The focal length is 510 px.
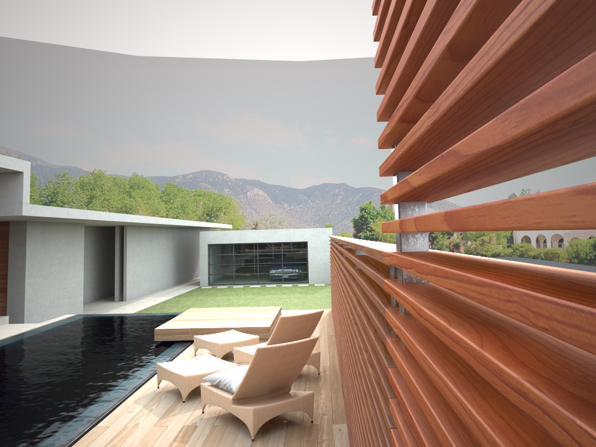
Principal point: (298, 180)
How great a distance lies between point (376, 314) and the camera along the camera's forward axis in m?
1.99

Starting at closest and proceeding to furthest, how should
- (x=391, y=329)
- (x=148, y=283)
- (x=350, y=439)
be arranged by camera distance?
(x=391, y=329), (x=350, y=439), (x=148, y=283)

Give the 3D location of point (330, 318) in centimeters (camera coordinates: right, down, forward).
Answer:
(70, 294, 1093)

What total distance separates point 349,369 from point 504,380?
150 inches

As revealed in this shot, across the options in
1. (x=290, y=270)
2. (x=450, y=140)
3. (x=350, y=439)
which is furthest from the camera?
(x=290, y=270)

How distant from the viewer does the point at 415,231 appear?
998mm

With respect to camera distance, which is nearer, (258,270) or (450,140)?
(450,140)

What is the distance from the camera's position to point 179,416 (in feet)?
17.1

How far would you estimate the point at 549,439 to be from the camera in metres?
0.56

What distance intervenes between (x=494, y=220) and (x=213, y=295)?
71.7 feet

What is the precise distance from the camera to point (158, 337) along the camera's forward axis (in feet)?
29.0

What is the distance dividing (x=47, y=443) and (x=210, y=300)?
50.8 feet

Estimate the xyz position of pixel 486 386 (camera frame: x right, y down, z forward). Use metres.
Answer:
(0.27, 0.30, 0.75)

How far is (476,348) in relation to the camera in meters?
0.62

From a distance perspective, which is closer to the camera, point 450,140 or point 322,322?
point 450,140

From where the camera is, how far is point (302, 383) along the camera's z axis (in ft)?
20.5

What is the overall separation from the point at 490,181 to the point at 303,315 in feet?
18.7

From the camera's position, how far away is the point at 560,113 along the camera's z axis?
0.39m

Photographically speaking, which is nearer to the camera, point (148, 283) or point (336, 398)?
point (336, 398)

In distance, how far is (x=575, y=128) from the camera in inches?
17.3

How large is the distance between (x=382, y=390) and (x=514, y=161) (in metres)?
1.45

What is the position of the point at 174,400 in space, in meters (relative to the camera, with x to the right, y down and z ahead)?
(-1.37, 2.44, 5.70)

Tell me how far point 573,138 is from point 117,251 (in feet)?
70.5
